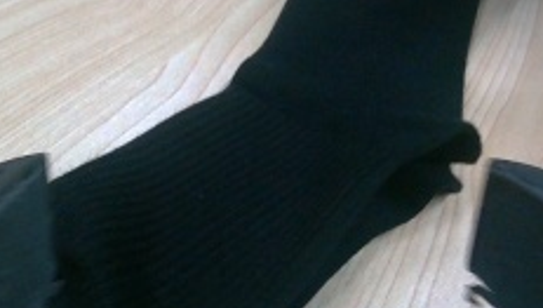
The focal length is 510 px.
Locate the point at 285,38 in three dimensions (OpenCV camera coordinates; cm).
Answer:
(0.5, -4.8, 21.7)

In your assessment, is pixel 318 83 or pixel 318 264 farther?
pixel 318 83

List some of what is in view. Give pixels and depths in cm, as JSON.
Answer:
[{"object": "sock", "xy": [306, 156], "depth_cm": 17.5}]

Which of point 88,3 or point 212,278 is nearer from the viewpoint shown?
point 212,278

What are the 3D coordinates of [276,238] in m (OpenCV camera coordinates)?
(0.001, 0.025, 0.150)

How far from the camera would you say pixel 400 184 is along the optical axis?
0.582 feet

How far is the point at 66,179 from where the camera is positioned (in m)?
0.139

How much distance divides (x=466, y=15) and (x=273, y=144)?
0.425 ft

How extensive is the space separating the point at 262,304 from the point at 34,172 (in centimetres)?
7.5

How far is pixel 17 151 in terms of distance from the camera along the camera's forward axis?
164mm

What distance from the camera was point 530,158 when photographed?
0.685 feet

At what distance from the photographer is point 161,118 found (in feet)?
0.609

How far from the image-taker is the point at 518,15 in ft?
0.904

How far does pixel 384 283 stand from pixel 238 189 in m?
0.053

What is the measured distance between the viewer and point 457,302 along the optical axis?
16.2 centimetres

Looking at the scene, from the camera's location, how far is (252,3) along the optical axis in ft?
0.792

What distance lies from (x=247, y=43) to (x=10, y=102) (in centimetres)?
10.0

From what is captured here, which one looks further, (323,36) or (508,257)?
(323,36)
